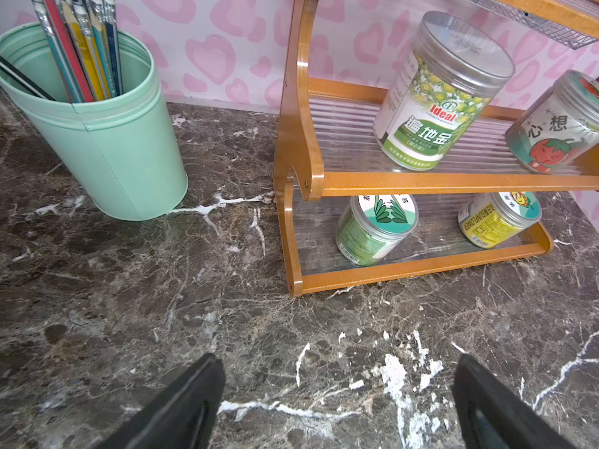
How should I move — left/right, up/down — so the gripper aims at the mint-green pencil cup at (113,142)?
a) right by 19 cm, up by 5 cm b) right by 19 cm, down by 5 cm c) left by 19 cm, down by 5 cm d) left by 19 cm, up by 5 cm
d
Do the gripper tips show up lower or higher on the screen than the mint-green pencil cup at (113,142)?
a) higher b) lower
b
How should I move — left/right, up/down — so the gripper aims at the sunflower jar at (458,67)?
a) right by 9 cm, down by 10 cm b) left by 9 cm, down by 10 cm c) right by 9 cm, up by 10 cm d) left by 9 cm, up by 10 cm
c
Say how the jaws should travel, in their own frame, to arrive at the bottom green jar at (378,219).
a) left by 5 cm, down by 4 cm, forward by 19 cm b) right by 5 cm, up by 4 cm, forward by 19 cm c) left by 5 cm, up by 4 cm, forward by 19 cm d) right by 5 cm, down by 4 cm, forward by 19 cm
d
